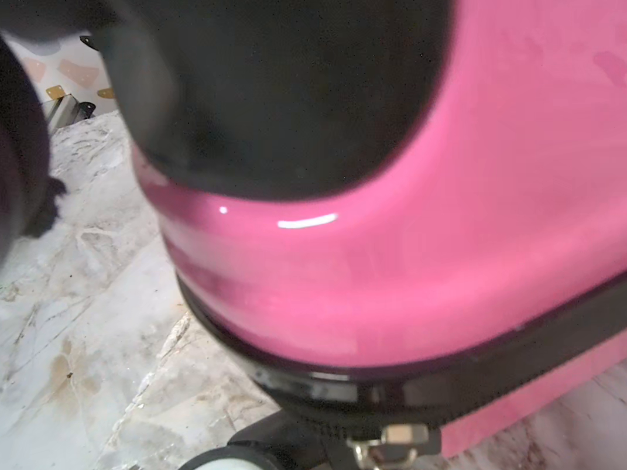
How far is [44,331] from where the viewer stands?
0.30 metres

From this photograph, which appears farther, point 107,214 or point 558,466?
point 107,214

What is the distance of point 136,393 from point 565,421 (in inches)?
9.11

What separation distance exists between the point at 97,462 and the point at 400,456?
0.655ft

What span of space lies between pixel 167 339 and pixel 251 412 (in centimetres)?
8.2

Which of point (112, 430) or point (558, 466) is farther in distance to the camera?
point (112, 430)

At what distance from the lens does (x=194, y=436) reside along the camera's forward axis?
0.21 metres

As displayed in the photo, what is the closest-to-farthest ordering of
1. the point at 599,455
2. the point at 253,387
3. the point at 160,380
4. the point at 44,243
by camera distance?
1. the point at 599,455
2. the point at 253,387
3. the point at 160,380
4. the point at 44,243

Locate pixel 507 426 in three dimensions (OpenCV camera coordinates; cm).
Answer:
(9.0, 8.3, 16.6)

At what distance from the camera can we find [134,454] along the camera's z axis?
0.22 metres

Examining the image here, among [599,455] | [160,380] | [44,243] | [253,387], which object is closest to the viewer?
[599,455]

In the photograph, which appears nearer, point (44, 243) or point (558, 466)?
point (558, 466)

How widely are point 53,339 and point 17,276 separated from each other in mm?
93

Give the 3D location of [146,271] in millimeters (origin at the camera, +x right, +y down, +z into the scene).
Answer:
(-121, 26, 316)

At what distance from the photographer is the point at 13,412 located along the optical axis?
10.30 inches

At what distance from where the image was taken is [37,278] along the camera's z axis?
1.142ft

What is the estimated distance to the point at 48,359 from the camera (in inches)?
11.17

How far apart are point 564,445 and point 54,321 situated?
329 mm

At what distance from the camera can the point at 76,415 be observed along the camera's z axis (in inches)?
9.69

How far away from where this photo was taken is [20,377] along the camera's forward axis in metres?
0.28

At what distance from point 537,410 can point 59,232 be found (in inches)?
15.65

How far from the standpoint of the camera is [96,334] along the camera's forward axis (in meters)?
0.29

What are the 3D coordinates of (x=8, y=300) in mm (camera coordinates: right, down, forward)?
(-227, 49, 340)
